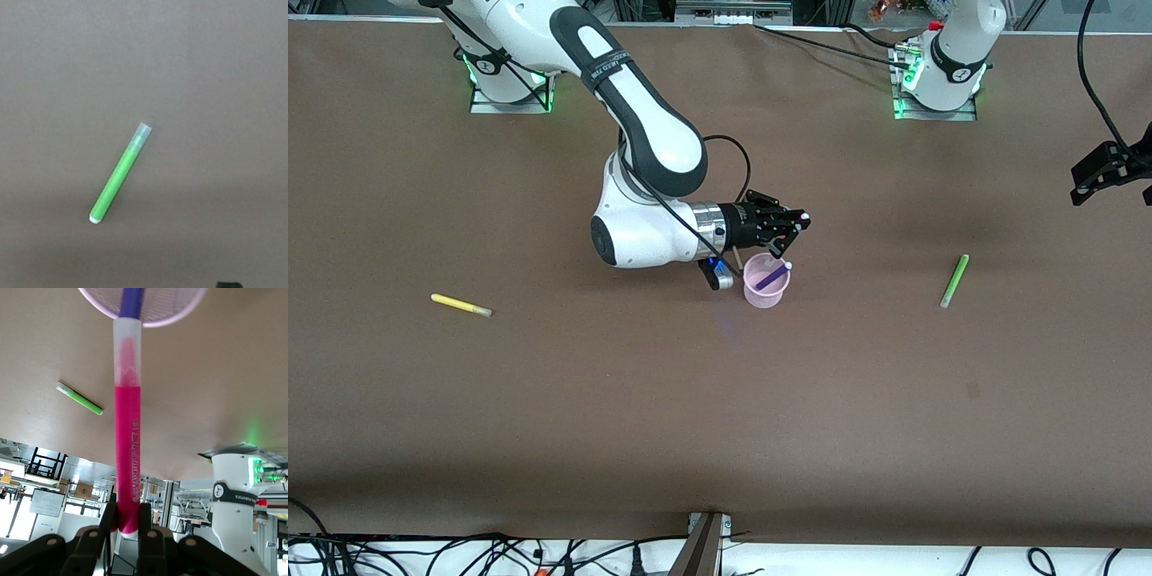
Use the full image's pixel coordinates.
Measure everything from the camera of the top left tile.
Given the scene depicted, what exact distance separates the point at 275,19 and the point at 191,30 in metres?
0.098

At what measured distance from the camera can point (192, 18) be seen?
57.1 cm

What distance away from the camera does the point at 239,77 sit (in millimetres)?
583

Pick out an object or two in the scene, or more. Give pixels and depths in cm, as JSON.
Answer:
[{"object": "green pen", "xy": [119, 173], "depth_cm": 58.3}]

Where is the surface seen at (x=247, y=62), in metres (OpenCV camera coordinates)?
(0.119, -0.096, 0.581)

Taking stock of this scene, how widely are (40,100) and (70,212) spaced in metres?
0.137

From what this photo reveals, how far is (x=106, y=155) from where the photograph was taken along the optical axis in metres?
0.588

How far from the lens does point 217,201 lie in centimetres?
60.2

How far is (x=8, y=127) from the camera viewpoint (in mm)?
577

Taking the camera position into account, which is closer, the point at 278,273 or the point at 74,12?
the point at 74,12

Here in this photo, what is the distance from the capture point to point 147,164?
59.2cm

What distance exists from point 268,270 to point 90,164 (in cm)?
24.7

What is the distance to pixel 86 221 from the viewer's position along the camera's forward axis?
1.960 feet

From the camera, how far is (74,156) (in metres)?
0.586

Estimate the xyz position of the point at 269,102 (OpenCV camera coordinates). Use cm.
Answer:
(14.5, -4.8, 58.9)

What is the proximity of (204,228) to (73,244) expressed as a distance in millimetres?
157

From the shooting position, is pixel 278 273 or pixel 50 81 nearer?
pixel 50 81
